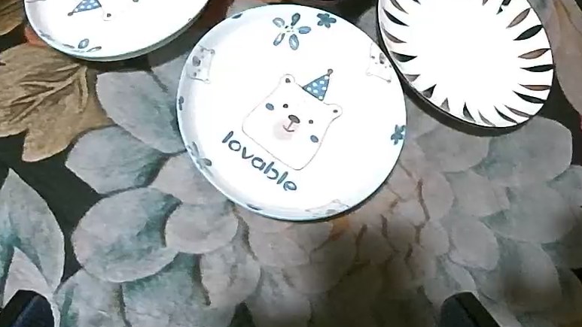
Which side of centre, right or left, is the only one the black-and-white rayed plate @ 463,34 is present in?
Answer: right
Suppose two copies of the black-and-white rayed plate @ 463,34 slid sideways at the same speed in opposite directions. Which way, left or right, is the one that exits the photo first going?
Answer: right
